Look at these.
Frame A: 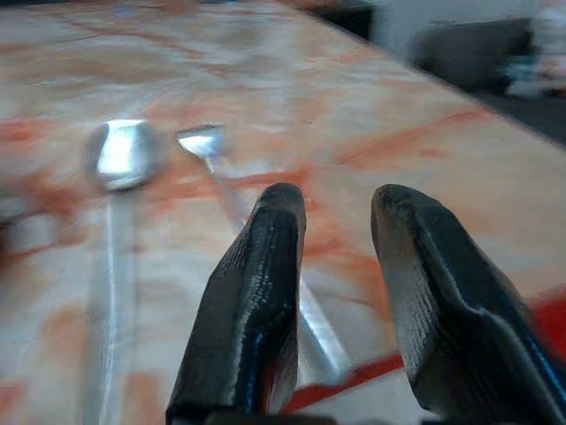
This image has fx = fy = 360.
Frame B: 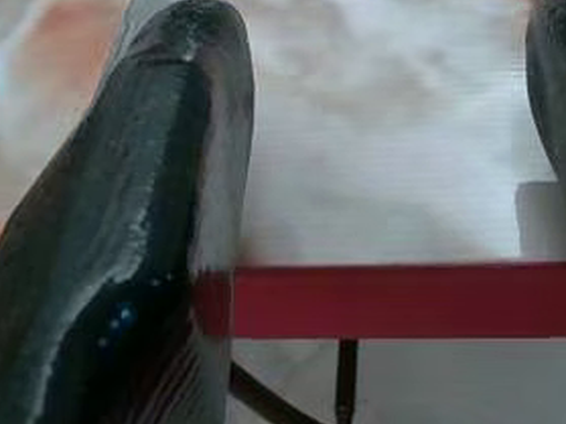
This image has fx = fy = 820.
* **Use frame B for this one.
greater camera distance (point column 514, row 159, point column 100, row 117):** point column 514, row 159
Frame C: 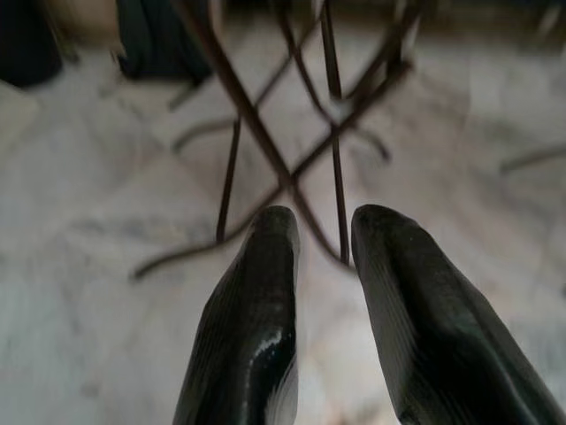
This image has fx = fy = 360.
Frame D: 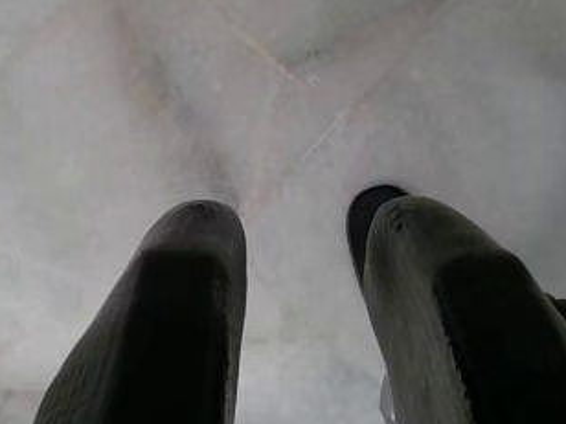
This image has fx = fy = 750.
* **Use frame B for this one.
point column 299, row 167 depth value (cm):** 11.8
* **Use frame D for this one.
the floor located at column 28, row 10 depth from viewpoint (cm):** 69.7
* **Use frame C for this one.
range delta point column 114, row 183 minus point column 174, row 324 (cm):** 17.7
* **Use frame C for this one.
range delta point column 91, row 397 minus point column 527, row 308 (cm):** -15.2
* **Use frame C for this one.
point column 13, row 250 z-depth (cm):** 82.2
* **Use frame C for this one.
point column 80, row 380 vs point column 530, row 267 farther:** point column 530, row 267
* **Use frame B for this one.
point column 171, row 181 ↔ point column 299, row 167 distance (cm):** 5.7
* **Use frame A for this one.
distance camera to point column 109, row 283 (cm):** 15.7
